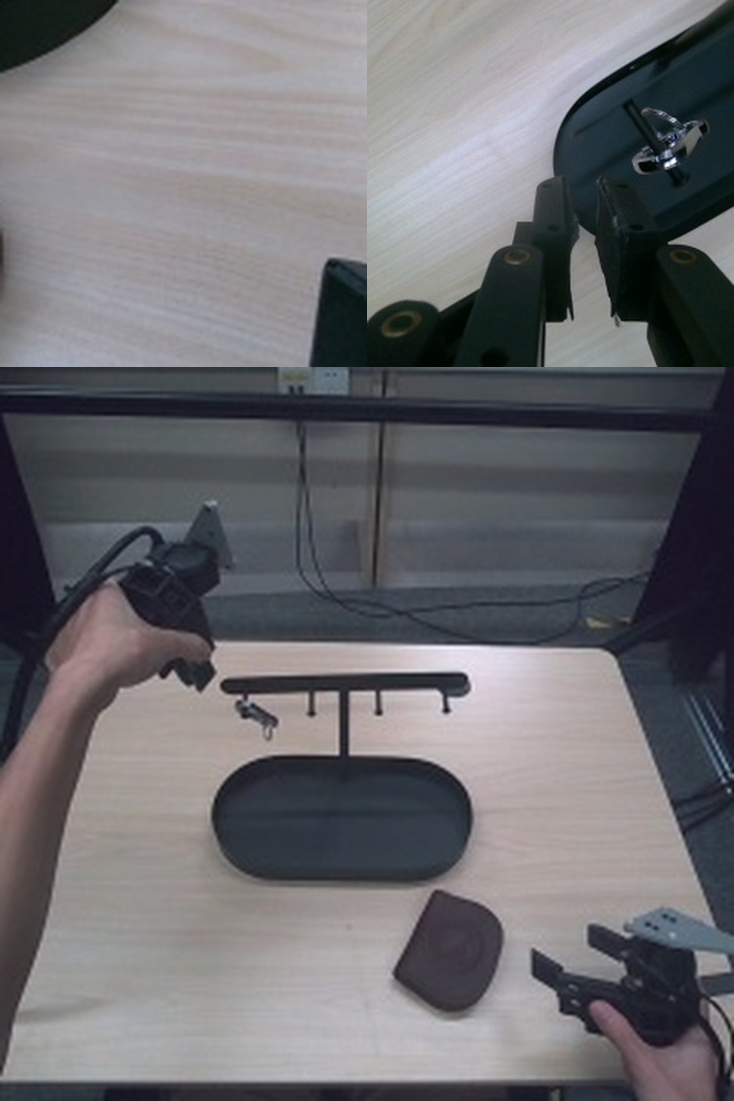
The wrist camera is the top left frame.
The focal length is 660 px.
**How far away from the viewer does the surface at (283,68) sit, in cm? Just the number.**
22.9

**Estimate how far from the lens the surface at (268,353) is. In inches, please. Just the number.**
6.4

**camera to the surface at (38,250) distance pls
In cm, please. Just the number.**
18.5

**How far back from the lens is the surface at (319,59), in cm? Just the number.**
23.1

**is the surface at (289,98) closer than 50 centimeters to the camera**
Yes

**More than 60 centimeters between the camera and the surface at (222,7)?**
No

